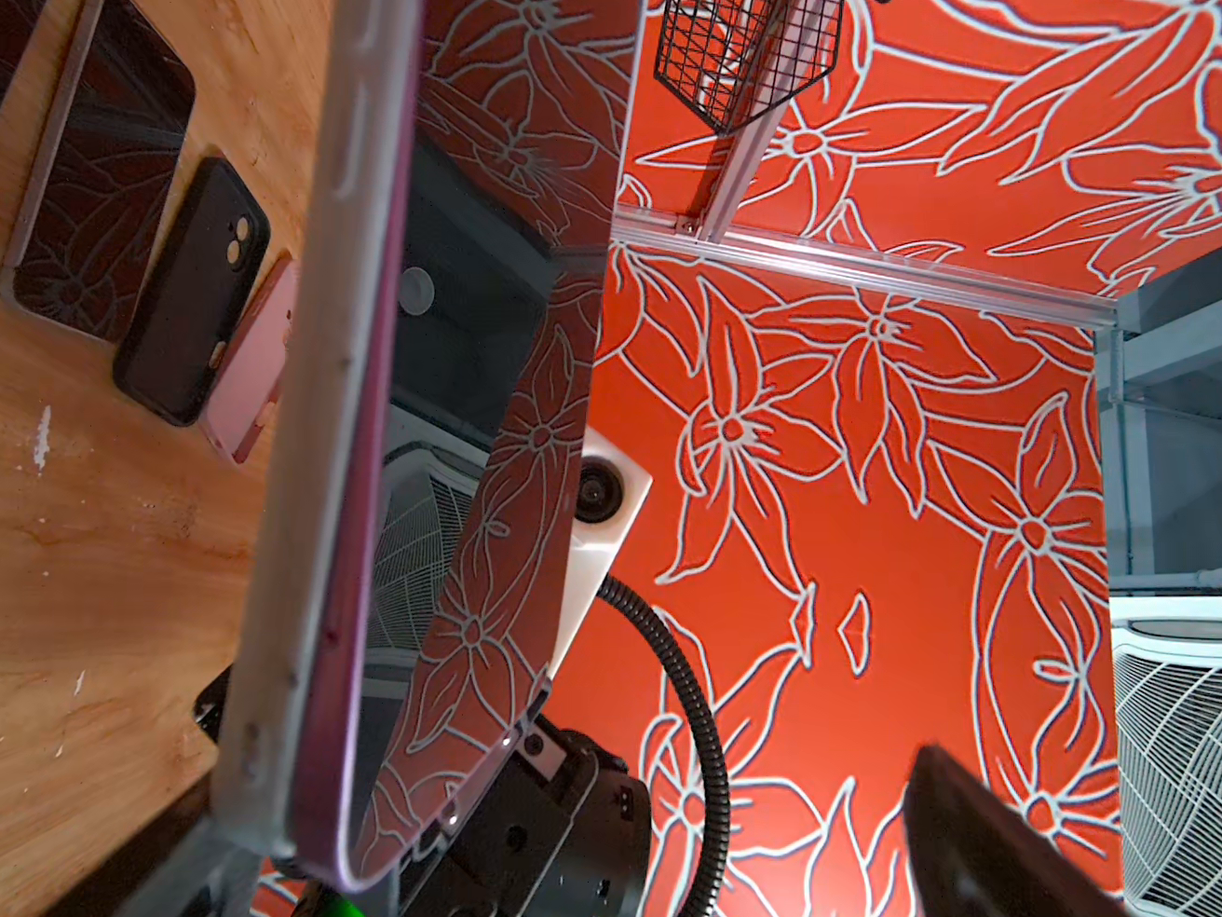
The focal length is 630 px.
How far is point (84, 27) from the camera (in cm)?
28.0
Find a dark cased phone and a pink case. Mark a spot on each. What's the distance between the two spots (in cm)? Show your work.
Dark cased phone: pixel (191, 303), depth ≈ 38.3 cm
Pink case: pixel (247, 385), depth ≈ 46.4 cm
Gap across the image ≈ 4.3 cm
Depth gap = 46.4 − 38.3 = 8.1 cm
Total distance = √(gap across the image² + depth gap²) = √(4.3² + 8.1²) = 9.2 cm
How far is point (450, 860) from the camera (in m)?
0.156
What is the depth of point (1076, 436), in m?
0.809
